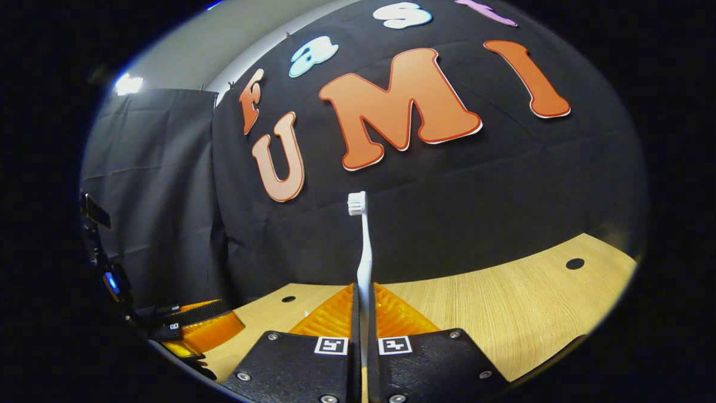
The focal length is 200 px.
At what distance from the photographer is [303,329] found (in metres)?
0.071

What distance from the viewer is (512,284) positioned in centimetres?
28.1

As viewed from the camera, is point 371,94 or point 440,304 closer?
point 440,304

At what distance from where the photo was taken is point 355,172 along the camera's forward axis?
50.3cm

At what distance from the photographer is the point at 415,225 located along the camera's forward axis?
1.504ft

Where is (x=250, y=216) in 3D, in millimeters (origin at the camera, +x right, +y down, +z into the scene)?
(-475, 73, 750)

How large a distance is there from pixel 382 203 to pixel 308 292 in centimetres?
47.0

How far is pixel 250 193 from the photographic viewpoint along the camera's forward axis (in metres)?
0.746

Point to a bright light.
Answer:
(128, 83)

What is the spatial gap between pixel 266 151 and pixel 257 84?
16.66 inches

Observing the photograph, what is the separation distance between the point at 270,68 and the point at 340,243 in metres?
0.905

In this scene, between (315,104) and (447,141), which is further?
(315,104)

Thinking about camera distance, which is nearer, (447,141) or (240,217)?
(447,141)

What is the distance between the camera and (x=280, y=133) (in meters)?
0.611

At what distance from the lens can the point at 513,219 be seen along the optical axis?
0.340m

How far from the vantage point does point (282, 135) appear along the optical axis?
0.607 metres

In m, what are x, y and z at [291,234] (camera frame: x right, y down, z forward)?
(-0.249, 0.138, 0.675)

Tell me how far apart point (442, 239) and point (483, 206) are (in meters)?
0.135
